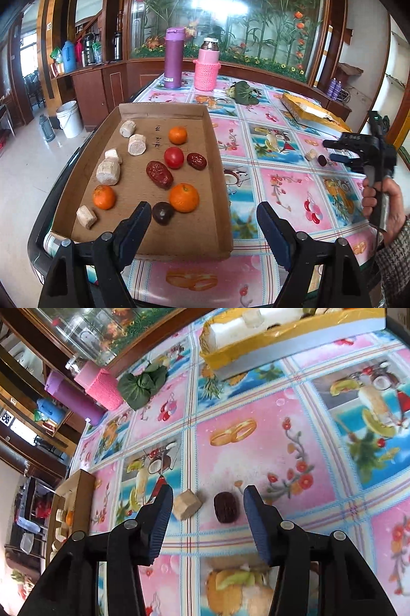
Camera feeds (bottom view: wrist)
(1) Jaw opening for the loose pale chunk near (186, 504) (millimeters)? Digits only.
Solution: 26
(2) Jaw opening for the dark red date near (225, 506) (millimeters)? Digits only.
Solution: 20
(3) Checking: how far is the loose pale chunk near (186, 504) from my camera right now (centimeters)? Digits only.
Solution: 15.8
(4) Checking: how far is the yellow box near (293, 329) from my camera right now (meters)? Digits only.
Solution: 0.169
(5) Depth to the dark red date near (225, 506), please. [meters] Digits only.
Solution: 0.141
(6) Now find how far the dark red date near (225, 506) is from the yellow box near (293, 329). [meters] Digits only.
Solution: 0.204
